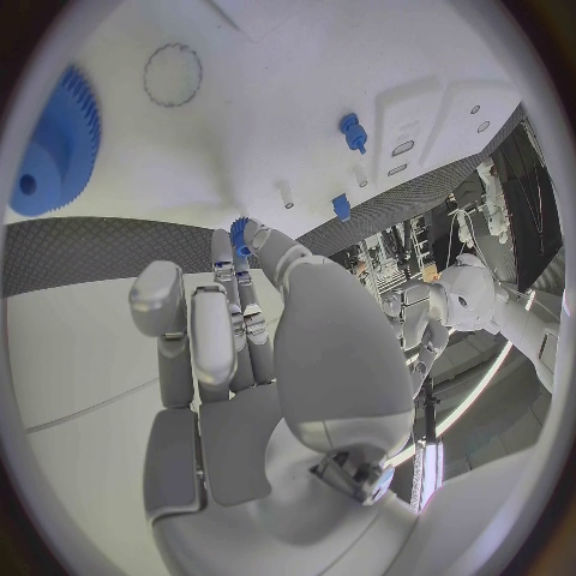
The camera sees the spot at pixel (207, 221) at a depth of 141 millimetres.
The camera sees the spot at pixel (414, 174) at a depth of 168 millimetres.
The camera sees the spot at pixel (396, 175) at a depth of 159 millimetres.
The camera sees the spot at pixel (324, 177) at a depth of 142 millimetres.
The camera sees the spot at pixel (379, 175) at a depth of 147 millimetres.
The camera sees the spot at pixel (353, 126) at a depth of 82 millimetres.
